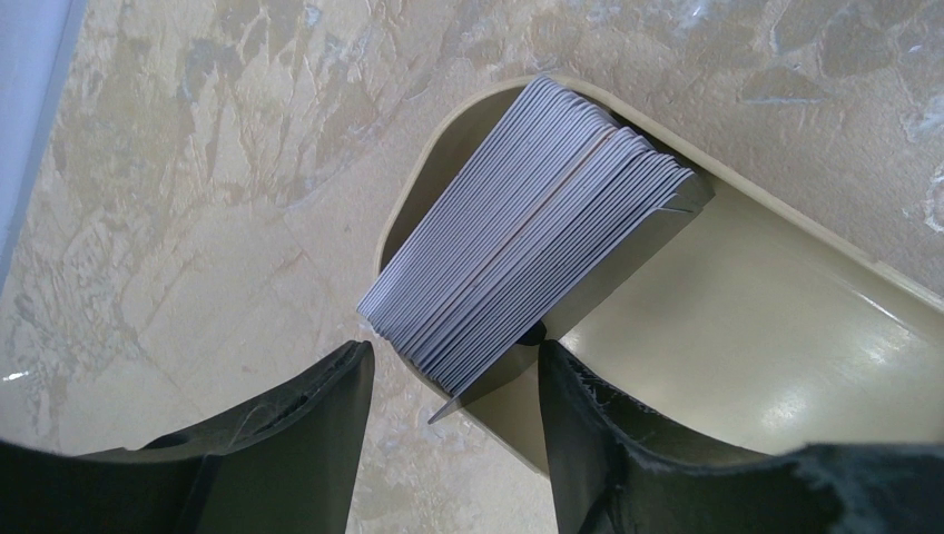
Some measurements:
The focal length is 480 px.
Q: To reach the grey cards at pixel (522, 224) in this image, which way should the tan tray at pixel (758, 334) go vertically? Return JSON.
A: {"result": "up"}
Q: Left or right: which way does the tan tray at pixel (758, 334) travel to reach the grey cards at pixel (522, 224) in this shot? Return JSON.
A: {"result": "left"}
